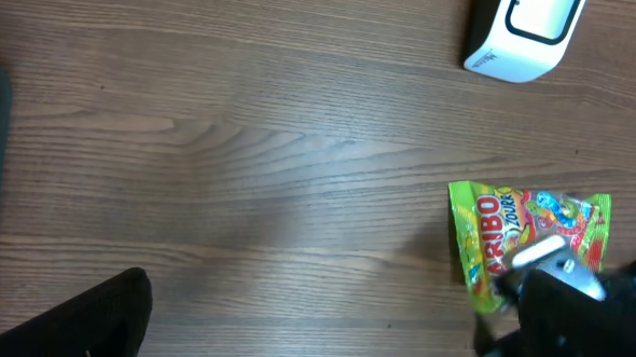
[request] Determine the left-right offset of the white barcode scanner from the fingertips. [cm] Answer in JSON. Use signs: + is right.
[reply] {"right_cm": 19.8}
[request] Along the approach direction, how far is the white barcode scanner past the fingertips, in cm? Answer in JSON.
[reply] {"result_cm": 31.0}
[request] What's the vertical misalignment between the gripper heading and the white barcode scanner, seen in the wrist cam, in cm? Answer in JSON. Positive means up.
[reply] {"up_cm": 6.8}
